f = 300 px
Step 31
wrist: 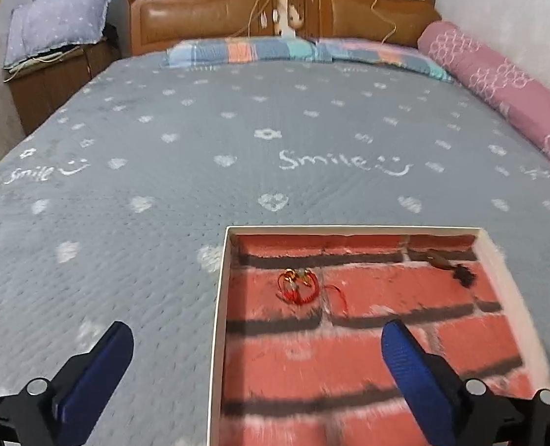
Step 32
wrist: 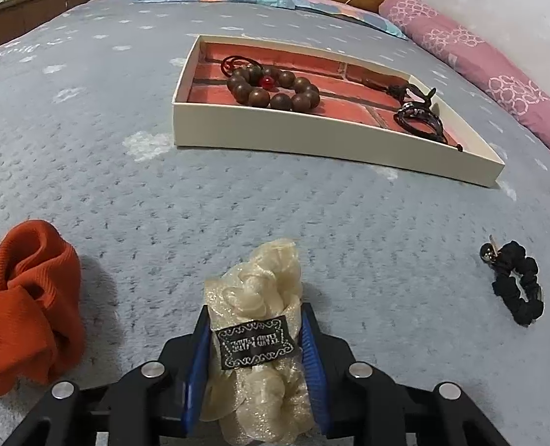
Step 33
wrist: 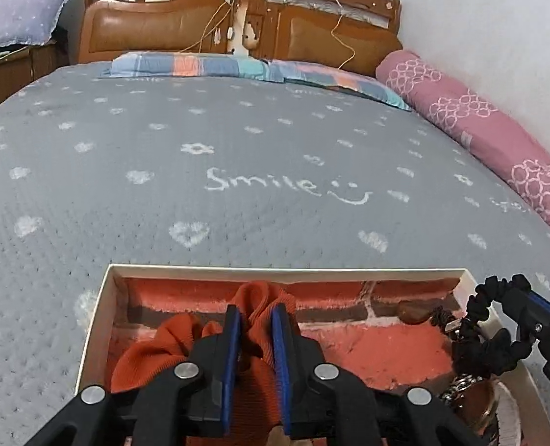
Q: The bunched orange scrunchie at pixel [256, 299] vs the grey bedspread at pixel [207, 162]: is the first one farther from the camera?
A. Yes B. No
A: B.
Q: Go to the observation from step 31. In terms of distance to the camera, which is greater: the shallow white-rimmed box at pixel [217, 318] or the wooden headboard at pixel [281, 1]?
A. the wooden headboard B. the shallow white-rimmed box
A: A.
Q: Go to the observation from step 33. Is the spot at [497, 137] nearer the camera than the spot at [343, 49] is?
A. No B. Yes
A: B.
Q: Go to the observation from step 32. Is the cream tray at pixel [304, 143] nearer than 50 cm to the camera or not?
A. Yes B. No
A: A.
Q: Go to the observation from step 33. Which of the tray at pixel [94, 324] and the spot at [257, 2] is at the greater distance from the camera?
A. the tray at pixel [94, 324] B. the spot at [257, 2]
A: B.
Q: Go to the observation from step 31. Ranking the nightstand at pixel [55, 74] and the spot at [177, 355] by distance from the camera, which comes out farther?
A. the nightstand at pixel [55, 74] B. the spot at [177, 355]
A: A.
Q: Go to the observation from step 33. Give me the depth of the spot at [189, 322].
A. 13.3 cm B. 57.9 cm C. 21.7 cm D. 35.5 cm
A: A.
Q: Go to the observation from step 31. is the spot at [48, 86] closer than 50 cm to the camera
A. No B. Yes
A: A.
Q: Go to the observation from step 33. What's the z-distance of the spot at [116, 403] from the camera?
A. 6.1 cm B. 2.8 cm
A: A.
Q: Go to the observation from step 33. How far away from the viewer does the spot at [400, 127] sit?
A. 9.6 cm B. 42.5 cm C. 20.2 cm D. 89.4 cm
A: D.
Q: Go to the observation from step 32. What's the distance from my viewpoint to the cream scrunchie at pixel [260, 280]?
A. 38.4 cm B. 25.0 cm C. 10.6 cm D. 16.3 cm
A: C.
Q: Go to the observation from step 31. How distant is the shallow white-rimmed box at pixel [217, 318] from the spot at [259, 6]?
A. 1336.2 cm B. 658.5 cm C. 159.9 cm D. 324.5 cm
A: C.
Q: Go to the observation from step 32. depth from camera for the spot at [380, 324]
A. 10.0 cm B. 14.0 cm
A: B.
